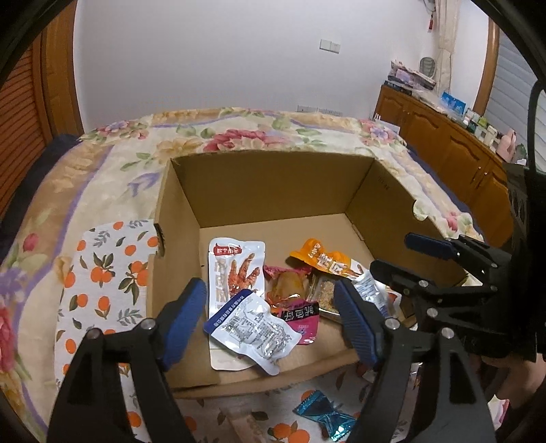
How much more distant than point (449,256) is the open cardboard box at (266,190) in millimeters? Leave out the unit.
Answer:
155
Which one's nearer, point (227,321) or the orange-print cloth at (99,272)?
Answer:
point (227,321)
I need to know if the orange packet at (324,260) is closer than 210mm to the camera. (yes/no)
Answer:
No.
I'd like to know the distance between point (237,404) and the chicken-feet packet at (235,269). Measure in millimeters. Leave out the unit.
Answer:
166
how far away is the pink packet at (300,315) from the camera in this shot
Measure in millimeters. Leave out the unit.
Answer:
221
Measured from the camera, is the floral bedspread at (113,170) farther than the chicken-feet packet at (235,269)? (yes/no)
Answer:
Yes.
dist the orange packet at (324,260) to point (449,256) in millimeters? Leave out the unit.
Answer:
166
